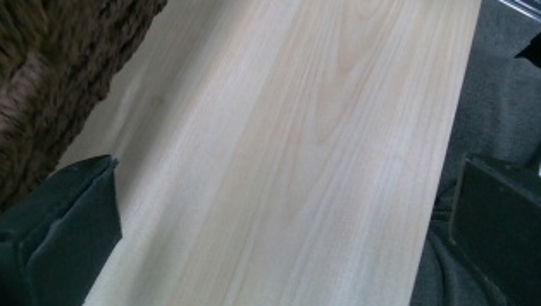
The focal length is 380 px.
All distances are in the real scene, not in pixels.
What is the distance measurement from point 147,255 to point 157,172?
3.6cm

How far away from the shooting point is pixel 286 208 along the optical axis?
17.8 cm

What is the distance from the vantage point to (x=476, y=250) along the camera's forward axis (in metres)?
0.089

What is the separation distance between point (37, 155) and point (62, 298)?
0.265 ft

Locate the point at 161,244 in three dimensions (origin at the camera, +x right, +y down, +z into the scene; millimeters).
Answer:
(-47, 39, 158)

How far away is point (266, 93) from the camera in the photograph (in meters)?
0.188

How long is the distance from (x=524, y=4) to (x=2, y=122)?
1.453m

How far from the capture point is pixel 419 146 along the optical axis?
207 millimetres

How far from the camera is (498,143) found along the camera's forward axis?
29.8cm

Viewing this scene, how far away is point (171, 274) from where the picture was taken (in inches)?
6.17

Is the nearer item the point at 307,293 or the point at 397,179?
the point at 307,293

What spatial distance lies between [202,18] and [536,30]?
4.419ft

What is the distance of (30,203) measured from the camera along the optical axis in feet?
0.215

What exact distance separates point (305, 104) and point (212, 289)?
100mm

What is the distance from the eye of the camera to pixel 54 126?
131 mm

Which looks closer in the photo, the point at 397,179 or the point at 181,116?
the point at 181,116

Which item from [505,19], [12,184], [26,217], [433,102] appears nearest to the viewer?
[26,217]

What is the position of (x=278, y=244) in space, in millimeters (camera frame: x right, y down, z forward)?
(3, 42, 173)

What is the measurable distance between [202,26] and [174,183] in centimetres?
8.1

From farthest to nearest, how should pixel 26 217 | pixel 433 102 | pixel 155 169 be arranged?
pixel 433 102, pixel 155 169, pixel 26 217

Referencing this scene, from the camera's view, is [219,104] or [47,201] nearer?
[47,201]

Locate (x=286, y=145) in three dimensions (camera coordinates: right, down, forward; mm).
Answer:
(8, -4, 185)

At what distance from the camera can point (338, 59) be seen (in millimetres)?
205
